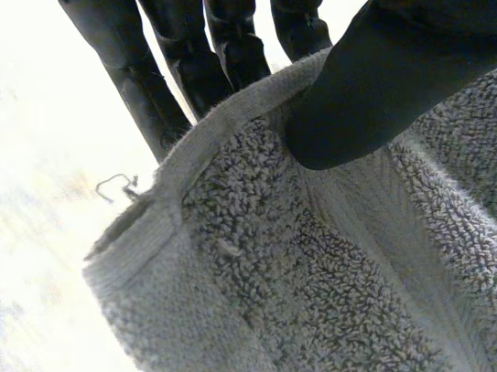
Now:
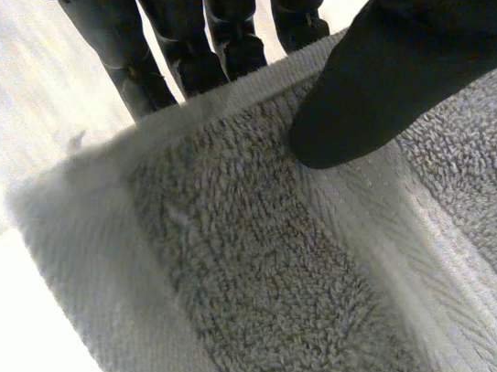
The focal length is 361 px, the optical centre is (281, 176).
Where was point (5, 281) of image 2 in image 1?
out of view
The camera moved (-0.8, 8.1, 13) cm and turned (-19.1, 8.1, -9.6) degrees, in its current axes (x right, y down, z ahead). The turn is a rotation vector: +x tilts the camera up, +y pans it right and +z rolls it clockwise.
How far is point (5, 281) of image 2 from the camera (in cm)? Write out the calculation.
Match in image 1: out of view, so can't triangulate
Estimated depth ≈ 44.9 cm
